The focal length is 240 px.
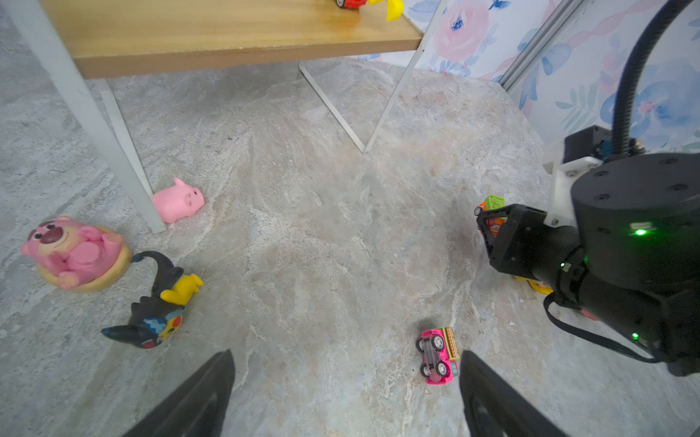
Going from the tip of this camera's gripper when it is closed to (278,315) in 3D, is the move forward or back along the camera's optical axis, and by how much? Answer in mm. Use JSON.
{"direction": "forward", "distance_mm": 149}

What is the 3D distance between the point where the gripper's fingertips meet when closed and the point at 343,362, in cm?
16.5

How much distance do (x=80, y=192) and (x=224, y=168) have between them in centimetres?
13.3

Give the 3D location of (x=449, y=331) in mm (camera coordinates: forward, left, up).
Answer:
(260, -111, -107)

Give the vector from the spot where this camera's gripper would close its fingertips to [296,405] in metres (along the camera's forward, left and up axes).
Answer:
(0.120, 0.041, -0.098)

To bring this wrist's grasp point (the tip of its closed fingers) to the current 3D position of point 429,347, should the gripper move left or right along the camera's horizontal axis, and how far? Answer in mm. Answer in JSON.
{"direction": "right", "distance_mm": 89}

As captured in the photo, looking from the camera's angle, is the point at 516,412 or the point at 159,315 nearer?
the point at 516,412

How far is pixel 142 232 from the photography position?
0.243 metres

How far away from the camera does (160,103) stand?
0.321 m

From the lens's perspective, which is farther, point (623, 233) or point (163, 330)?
point (163, 330)

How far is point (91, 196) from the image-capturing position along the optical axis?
0.245m

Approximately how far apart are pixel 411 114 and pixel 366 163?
0.181 m

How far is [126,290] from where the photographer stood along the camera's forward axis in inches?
8.56

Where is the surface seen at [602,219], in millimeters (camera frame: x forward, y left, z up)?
(145, -153, 3)

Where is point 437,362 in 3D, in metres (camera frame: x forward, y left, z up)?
(0.242, -0.092, -0.128)

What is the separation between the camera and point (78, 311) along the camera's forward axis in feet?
0.660

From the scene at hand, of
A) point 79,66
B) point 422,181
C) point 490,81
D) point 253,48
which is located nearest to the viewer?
point 79,66

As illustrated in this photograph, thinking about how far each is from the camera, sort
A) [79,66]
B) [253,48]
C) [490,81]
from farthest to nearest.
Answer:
[490,81], [253,48], [79,66]

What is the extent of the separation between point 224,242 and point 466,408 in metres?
0.248

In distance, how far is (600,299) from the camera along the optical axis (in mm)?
185

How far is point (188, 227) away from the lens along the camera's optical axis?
25.7cm

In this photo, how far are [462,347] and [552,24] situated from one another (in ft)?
2.482

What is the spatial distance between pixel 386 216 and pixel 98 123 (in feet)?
0.940

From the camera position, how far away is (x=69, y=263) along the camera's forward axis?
192 mm

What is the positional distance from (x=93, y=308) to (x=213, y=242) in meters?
0.102

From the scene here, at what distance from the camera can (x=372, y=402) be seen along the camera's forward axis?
23.2 centimetres

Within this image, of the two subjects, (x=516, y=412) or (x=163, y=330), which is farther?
(x=163, y=330)
